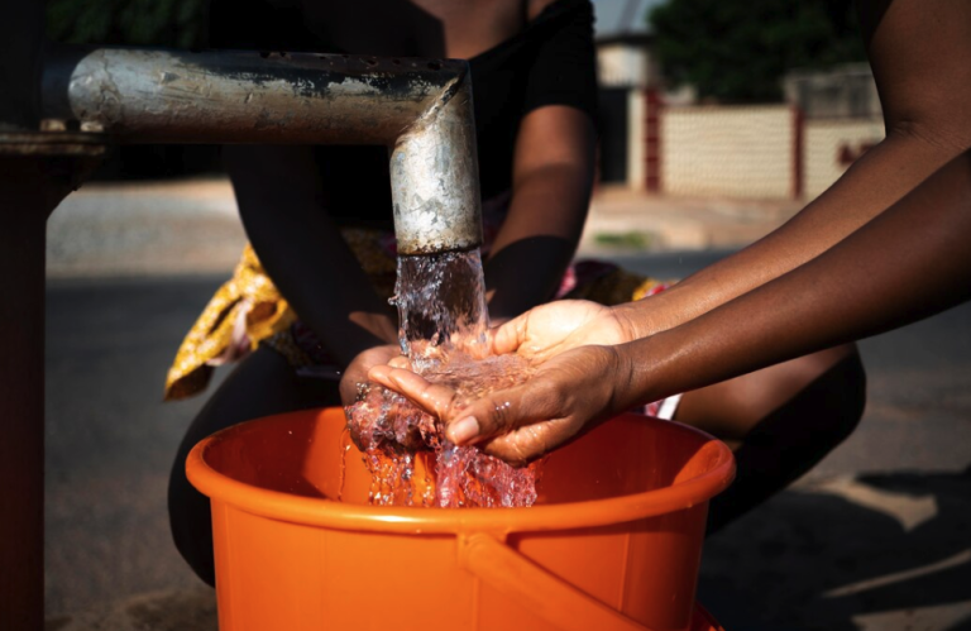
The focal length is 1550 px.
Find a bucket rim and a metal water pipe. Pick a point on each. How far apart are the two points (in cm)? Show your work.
Bucket rim: at (455, 517), depth ≈ 99.6 cm
Metal water pipe: at (293, 116), depth ≈ 104.7 cm
Gap across the image ≈ 28.6 cm
Depth gap = 104.7 − 99.6 = 5.1 cm
Distance = √(gap across the image² + depth gap²) = √(28.6² + 5.1²) = 29.1 cm
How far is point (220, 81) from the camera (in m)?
1.019
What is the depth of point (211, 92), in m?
1.018
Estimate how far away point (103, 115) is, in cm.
99.5
